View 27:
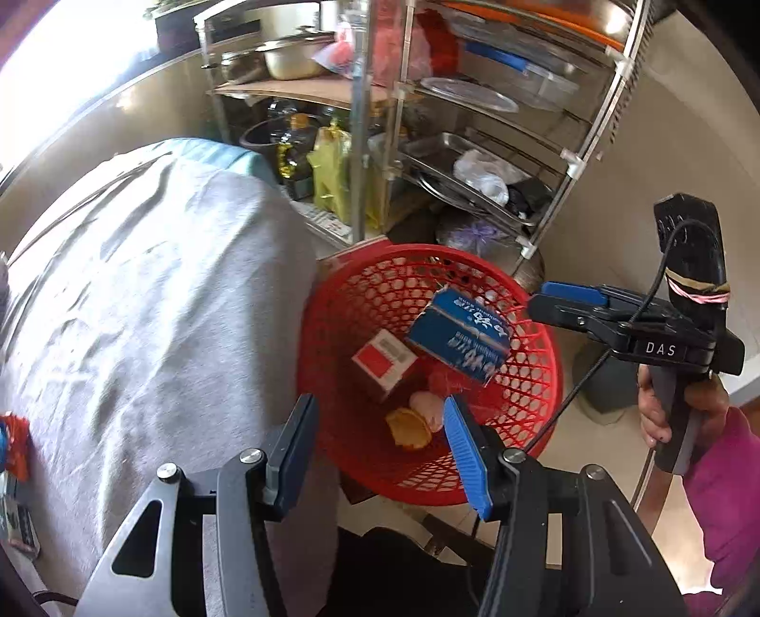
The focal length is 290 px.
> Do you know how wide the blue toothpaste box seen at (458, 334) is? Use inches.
approx. 3.6 inches
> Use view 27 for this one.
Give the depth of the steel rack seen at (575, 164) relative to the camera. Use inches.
approx. 11.6 inches
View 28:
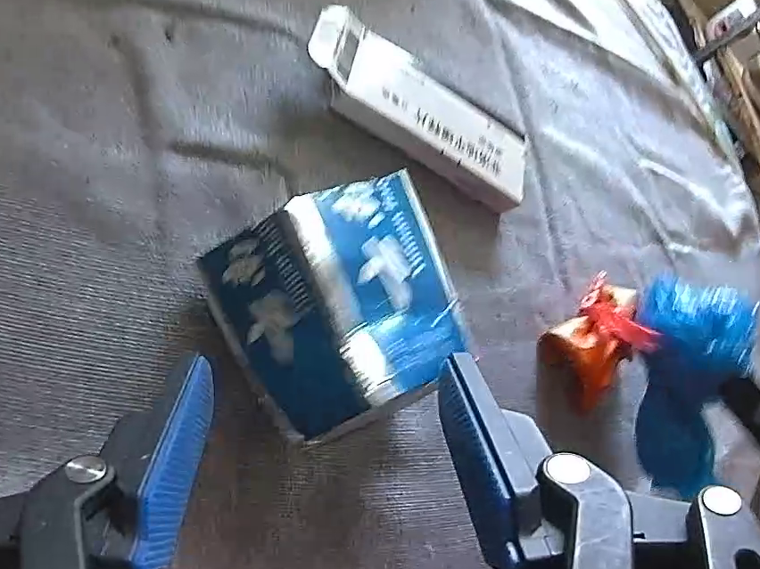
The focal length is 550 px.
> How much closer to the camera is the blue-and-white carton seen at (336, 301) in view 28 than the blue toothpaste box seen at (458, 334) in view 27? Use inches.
4.3 inches
